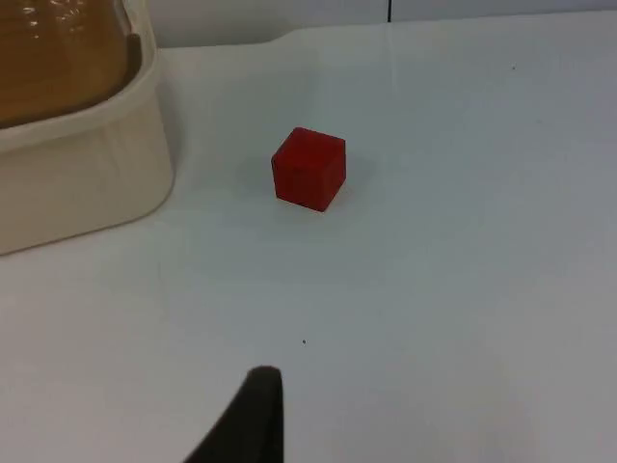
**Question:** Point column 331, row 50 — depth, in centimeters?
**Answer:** Around 69.7 centimeters.

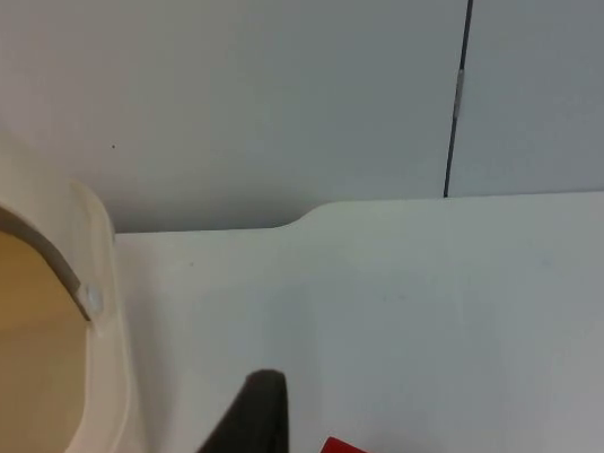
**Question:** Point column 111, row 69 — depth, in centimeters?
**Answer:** Around 53.3 centimeters.

